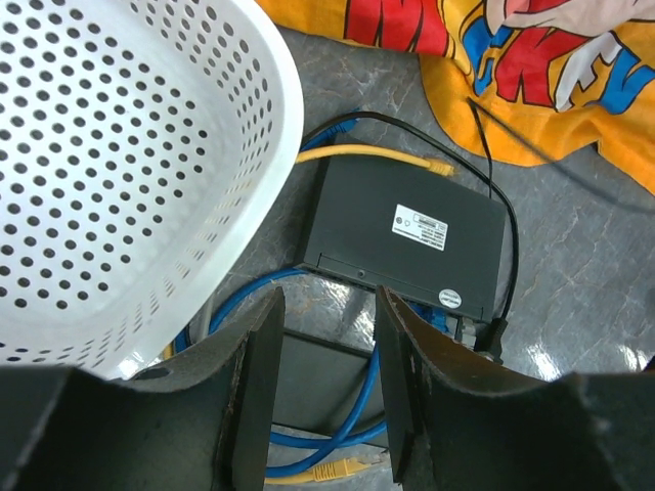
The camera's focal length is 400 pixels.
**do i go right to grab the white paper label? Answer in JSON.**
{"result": true}

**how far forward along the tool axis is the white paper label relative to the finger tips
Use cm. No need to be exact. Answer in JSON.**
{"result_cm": 12}

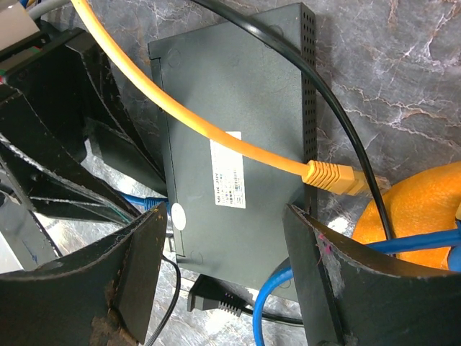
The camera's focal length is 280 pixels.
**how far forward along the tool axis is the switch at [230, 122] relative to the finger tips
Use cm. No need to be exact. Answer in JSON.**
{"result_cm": 4}

